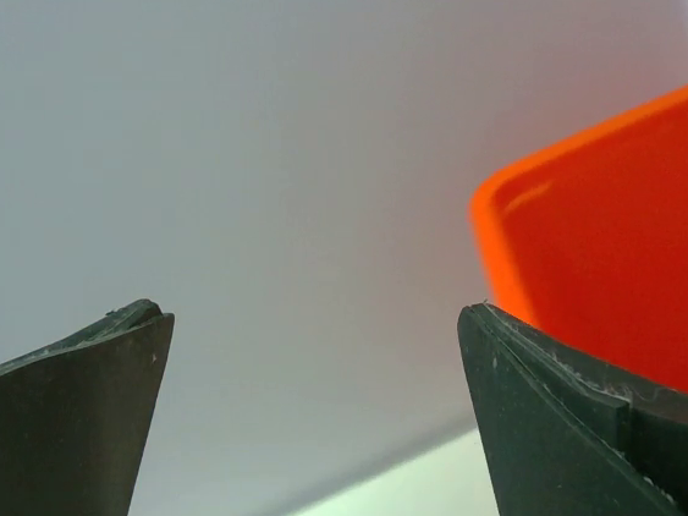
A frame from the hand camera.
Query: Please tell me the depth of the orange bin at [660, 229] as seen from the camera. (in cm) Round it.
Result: From the viewpoint of this photo, the orange bin is 41 centimetres away.
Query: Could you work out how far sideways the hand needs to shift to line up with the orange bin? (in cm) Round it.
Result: The left/right displacement of the orange bin relative to the tool tip is 27 centimetres to the right.
